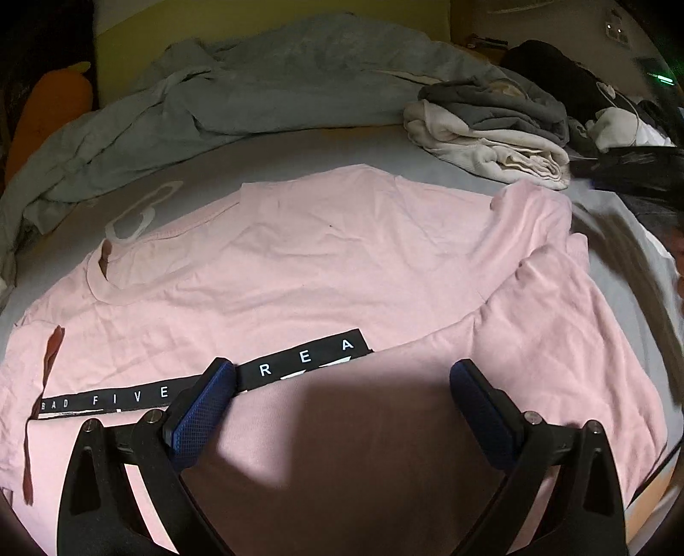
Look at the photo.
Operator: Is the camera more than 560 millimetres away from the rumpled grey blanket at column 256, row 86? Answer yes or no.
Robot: no
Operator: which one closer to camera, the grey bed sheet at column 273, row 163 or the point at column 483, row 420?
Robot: the point at column 483, row 420
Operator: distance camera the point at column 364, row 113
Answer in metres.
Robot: 0.344 metres
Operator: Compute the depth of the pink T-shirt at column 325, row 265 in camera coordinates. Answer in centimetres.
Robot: 14.7 centimetres
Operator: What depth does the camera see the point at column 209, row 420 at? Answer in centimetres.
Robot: 7.9 centimetres
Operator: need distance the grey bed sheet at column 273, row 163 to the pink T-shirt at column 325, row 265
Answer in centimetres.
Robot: 19.6 centimetres
